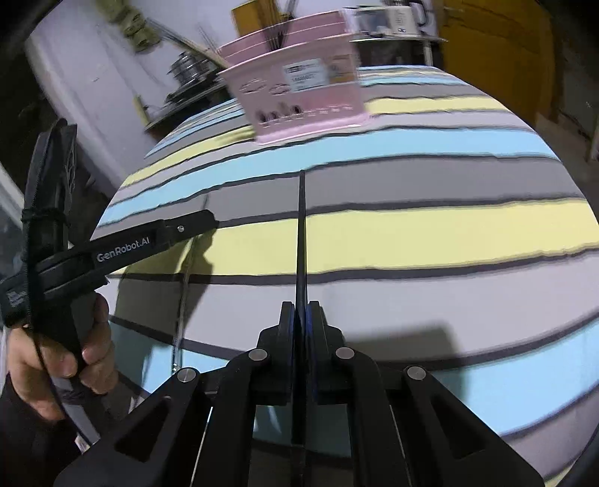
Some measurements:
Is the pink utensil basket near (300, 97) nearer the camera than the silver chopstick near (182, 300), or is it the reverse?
Closer: the silver chopstick

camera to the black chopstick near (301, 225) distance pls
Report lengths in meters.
Close to 0.160 m.

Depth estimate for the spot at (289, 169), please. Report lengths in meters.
Close to 0.201 m.

